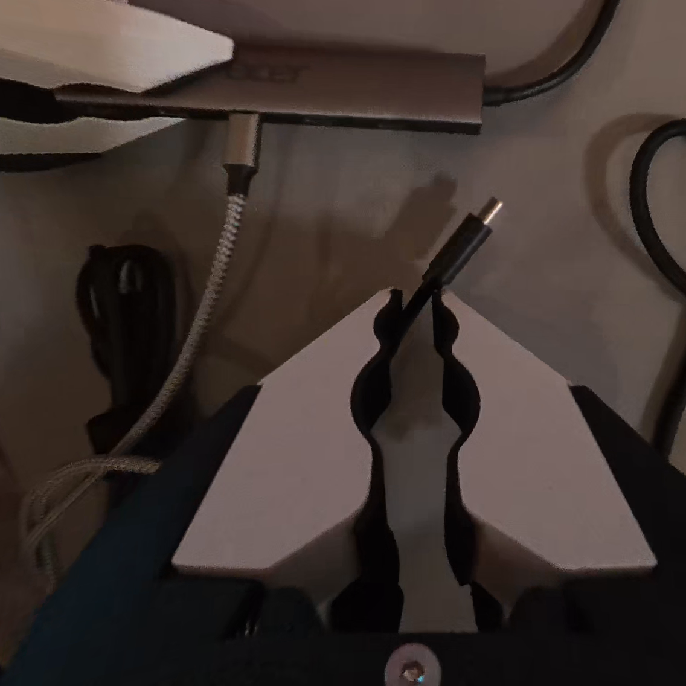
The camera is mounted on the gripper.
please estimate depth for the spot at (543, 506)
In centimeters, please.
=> I'd estimate 6.8 cm.
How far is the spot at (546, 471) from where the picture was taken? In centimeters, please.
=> Close to 7.4 cm.
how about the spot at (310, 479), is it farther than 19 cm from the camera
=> No
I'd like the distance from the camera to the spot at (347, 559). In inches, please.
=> 2.8 in or so.
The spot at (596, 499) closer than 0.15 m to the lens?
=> Yes
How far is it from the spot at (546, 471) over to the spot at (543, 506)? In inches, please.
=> Roughly 0.3 in.
